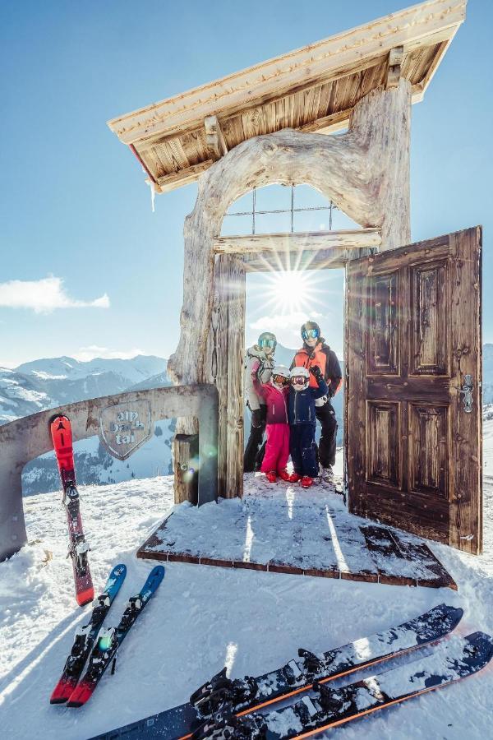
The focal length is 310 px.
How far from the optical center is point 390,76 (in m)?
3.64

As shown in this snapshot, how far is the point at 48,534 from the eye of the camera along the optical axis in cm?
326

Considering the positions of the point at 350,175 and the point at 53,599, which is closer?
the point at 53,599

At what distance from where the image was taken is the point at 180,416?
3.46 meters

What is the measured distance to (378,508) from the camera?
3.24 m

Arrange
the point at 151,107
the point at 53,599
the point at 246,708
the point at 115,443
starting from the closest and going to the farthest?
the point at 246,708, the point at 53,599, the point at 115,443, the point at 151,107

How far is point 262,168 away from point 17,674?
4.99m

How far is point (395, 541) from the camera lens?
2814 mm

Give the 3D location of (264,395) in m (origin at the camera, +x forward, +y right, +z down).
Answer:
(5.10, 0.29, 0.41)

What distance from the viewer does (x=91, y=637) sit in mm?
1740

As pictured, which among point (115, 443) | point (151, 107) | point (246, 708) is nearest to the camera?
point (246, 708)

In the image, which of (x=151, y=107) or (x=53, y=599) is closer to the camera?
(x=53, y=599)

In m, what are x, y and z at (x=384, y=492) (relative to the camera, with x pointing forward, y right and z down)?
(3.22, 1.44, 1.27)

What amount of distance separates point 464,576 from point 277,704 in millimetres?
1789

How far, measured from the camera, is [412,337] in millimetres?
3115

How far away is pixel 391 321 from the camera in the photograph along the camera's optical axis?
10.8ft

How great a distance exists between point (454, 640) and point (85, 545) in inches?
95.9

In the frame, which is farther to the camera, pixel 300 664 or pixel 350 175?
pixel 350 175

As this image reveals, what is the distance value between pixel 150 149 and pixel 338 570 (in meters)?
5.40

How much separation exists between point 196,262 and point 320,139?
2.18 m

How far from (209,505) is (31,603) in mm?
1785

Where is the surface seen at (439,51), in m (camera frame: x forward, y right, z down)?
(3.66, 2.28, -3.77)

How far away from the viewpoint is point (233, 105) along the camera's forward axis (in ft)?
12.6
